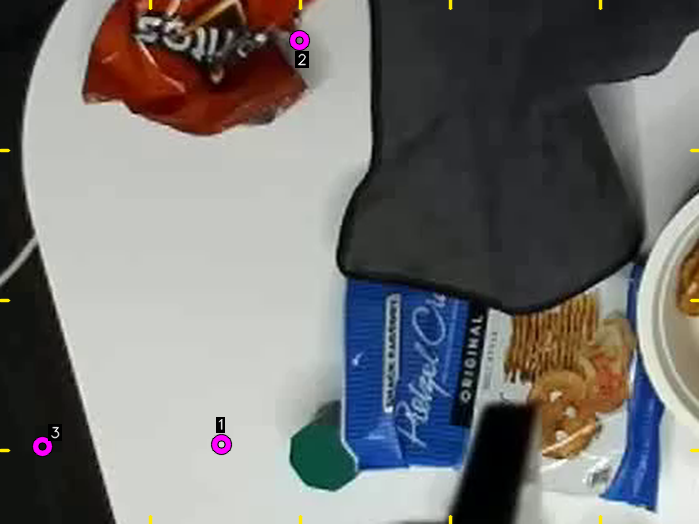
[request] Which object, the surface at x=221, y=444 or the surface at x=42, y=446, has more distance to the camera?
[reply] the surface at x=42, y=446
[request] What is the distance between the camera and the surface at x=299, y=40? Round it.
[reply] approximately 0.68 m
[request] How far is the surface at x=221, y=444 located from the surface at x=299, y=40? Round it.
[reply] approximately 0.24 m
